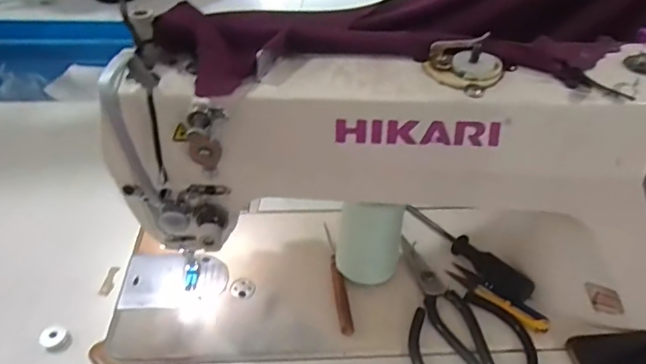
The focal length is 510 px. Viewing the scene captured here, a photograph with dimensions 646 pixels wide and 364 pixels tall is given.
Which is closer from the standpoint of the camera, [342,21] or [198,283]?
[342,21]

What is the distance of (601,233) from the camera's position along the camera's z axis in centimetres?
39.1

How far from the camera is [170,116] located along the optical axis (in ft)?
1.114

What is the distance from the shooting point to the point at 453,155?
350 millimetres

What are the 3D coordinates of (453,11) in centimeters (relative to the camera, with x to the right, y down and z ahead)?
(11.1, -14.4, 43.1)

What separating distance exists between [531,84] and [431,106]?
73mm

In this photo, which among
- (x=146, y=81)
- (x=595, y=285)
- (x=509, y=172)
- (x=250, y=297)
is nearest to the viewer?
(x=146, y=81)

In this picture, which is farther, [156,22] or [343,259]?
[343,259]

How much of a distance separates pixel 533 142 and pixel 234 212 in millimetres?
221

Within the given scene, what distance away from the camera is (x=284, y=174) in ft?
1.202

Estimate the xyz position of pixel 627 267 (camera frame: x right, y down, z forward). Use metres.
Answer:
(0.244, 0.069, 0.407)

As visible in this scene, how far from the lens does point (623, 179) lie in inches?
13.87

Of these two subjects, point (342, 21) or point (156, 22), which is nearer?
point (156, 22)

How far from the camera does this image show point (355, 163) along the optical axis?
35.5 cm

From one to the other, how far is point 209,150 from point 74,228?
498 mm

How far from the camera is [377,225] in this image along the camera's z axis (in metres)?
0.442

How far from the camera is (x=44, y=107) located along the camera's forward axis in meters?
0.664

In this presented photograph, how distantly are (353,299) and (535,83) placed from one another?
0.241 m

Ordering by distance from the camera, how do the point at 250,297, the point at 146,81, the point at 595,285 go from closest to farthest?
the point at 146,81, the point at 595,285, the point at 250,297

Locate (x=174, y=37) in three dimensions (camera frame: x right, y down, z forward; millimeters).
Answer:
(-103, -100, 352)

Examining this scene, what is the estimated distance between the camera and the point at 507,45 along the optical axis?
356mm

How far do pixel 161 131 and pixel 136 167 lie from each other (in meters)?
0.030

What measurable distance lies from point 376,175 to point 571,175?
138 millimetres
